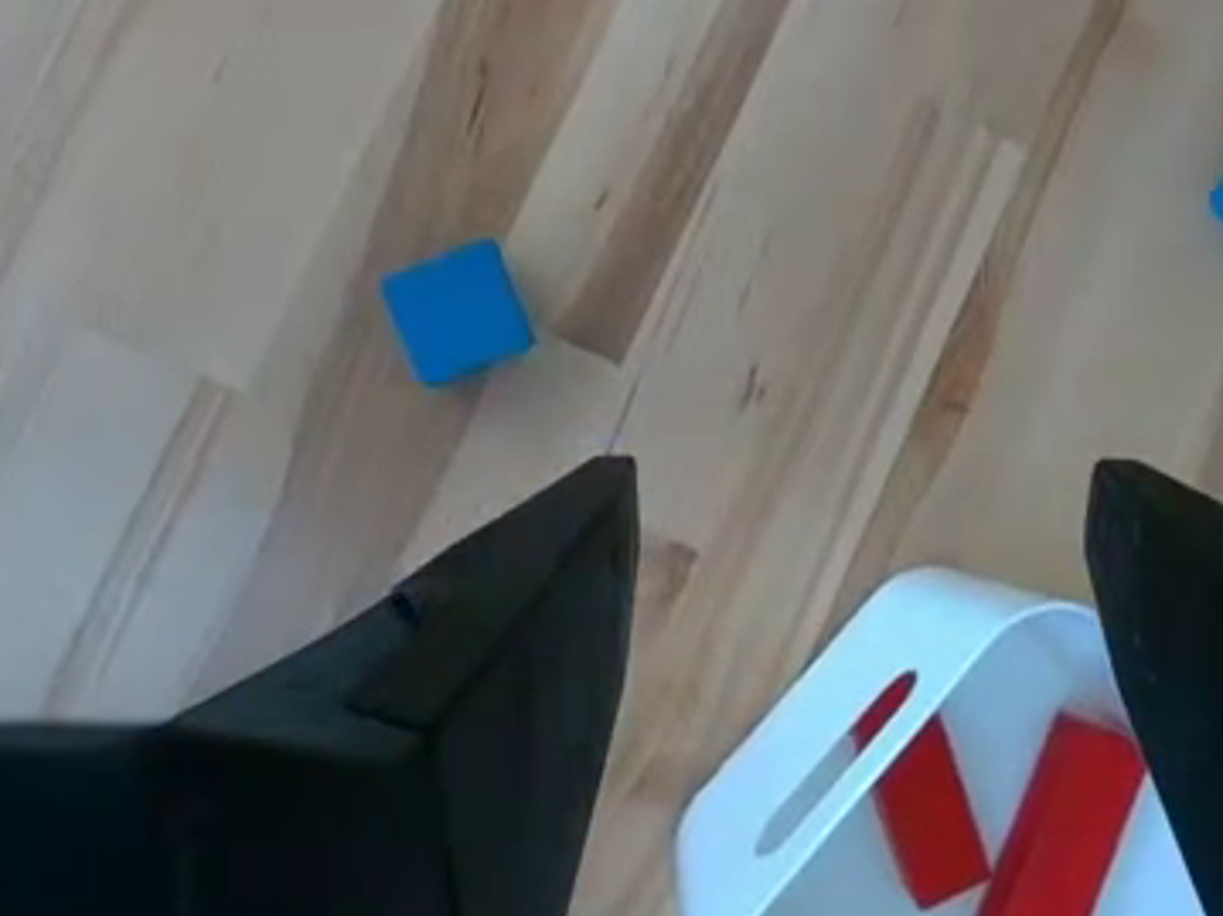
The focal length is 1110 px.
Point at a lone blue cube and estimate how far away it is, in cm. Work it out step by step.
Location: (458, 311)
Edges: (395, 338), (519, 288)
Apparent span = √((519 − 395)² + (338 − 288)²) = 134 px
True span ≈ 3.4 cm
Depth = focal length × true span / apparent span = 1110 × 3.4 / 134 = 28.2 cm
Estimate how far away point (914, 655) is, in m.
0.293
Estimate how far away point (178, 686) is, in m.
0.291
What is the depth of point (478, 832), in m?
0.063
